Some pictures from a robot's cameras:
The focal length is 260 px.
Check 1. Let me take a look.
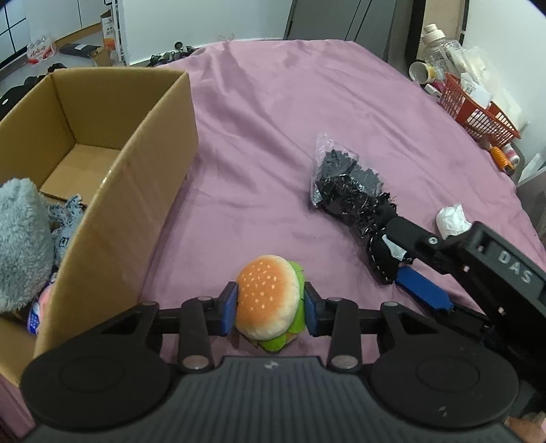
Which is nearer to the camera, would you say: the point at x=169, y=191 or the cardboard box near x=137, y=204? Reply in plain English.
The cardboard box near x=137, y=204 is closer.
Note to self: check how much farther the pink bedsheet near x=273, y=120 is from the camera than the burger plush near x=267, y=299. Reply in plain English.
About 113 millimeters further away.
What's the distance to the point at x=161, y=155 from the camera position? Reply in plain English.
Approximately 136 millimeters.
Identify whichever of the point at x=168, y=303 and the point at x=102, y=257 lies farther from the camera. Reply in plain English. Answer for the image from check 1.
The point at x=168, y=303.
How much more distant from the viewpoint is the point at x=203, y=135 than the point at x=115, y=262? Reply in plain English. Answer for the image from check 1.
110 millimeters behind.
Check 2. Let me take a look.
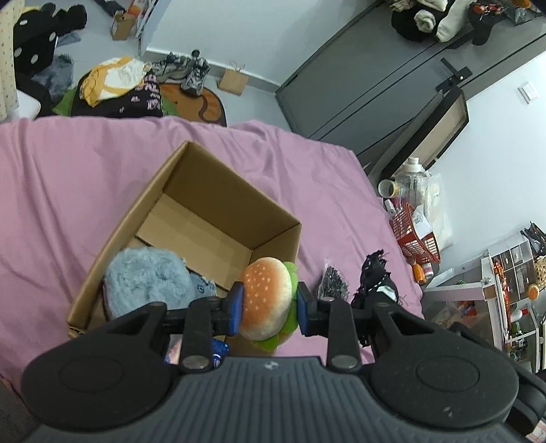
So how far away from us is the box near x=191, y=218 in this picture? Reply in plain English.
284 millimeters.
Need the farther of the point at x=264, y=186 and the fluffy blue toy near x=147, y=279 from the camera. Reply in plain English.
Farther: the point at x=264, y=186
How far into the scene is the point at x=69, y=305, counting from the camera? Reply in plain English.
Close to 168 millimeters.
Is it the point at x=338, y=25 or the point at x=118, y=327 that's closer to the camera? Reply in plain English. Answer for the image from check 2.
the point at x=118, y=327
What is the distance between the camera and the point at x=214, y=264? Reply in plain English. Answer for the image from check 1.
It's about 168 millimeters away.
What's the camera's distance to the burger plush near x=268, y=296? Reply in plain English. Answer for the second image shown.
129 millimeters from the camera.
